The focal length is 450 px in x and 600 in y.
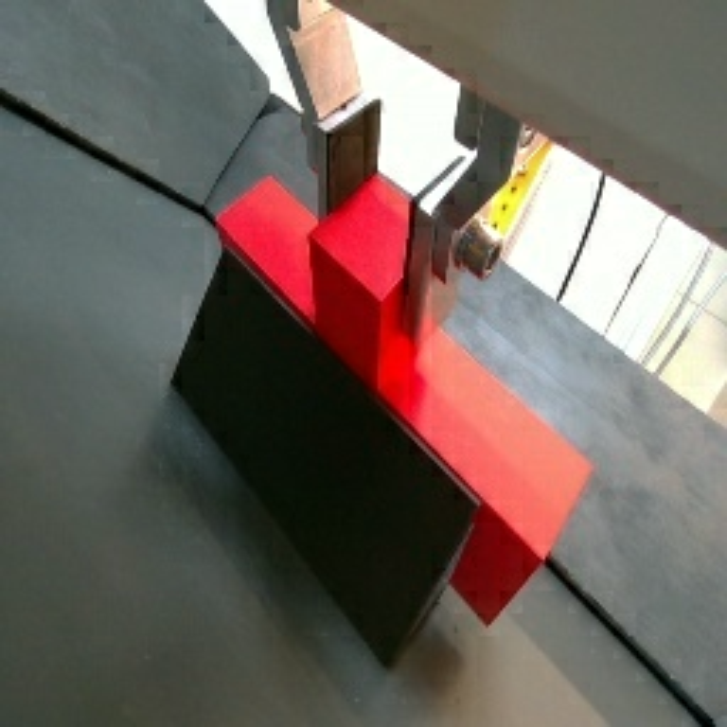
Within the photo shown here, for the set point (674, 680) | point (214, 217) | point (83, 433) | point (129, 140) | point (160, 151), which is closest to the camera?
point (83, 433)

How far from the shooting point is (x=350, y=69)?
127mm

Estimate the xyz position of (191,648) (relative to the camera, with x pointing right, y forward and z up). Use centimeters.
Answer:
(-3.7, 10.0, -4.8)

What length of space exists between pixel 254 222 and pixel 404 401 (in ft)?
0.301

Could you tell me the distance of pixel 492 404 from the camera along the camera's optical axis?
149 millimetres

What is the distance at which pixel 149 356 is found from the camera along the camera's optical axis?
0.617 feet

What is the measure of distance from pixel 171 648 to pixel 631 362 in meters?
0.447

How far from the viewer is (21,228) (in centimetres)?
20.2

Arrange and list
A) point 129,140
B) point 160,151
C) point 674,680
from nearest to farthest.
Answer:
1. point 674,680
2. point 129,140
3. point 160,151

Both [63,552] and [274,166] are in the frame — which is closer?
[63,552]

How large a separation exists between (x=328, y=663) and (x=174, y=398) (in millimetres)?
98

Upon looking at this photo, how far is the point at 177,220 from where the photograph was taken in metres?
0.414

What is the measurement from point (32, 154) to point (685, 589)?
0.506m

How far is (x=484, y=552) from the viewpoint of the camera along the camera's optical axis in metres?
0.144

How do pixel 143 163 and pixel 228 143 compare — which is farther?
pixel 228 143

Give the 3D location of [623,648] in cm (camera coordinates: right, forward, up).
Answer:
(17.9, 29.4, -14.2)

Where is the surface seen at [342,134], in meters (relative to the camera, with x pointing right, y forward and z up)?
(-0.004, 0.128, 0.050)

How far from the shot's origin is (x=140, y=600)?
0.331 ft

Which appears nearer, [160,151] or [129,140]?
[129,140]

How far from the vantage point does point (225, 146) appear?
54.0cm

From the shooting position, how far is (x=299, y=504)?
153mm

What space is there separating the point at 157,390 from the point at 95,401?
30 millimetres

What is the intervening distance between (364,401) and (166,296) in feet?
0.523
